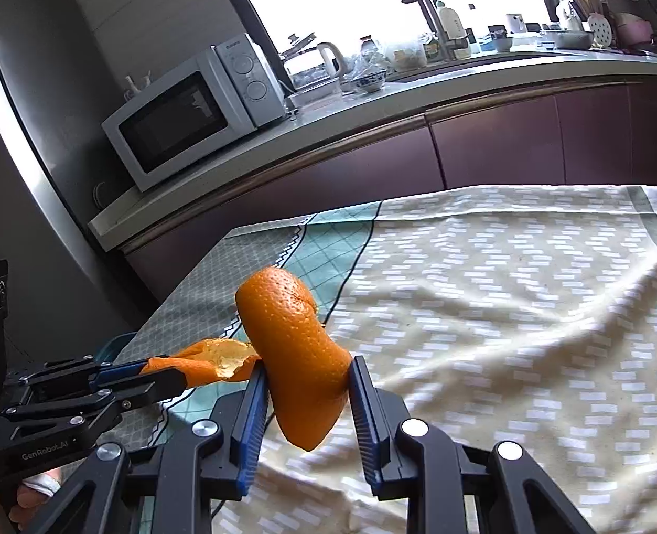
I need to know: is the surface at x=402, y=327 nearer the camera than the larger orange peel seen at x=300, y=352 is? No
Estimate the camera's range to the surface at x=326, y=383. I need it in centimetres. ~10.6 centimetres
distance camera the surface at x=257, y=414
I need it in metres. ~0.088 metres
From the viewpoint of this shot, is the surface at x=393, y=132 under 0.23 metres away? No
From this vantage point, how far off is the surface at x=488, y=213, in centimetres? ~26.3 centimetres
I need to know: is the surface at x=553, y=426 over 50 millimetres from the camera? Yes
